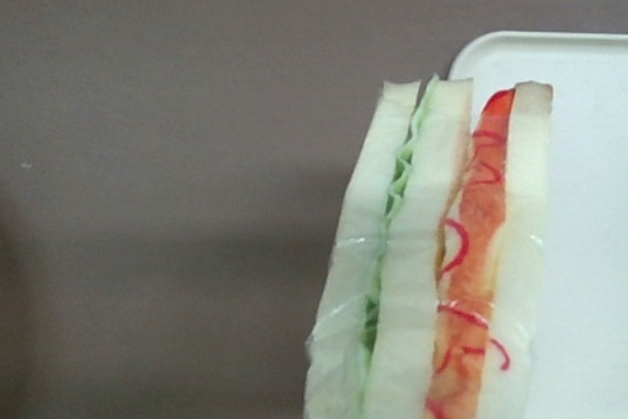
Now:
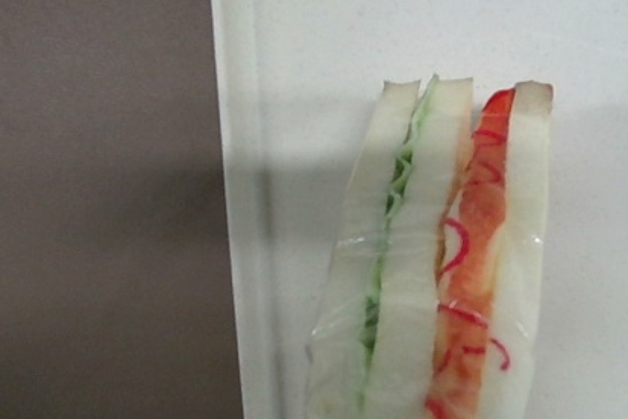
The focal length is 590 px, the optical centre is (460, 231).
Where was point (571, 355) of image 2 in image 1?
out of view
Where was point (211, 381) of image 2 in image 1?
hidden
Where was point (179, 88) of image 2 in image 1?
hidden
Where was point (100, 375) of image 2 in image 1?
hidden
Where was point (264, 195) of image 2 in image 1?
hidden
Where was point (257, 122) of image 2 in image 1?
hidden
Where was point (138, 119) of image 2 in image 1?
hidden
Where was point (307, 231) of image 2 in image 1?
hidden
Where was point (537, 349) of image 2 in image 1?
[619, 313]
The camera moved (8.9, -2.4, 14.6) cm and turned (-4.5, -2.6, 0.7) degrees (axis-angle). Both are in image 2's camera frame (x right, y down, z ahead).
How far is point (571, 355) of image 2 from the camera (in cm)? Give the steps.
In image 1: out of view, so can't triangulate
Estimated depth ≈ 22.9 cm
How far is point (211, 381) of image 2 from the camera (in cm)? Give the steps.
In image 1: hidden, so can't triangulate
Estimated depth ≈ 23.6 cm
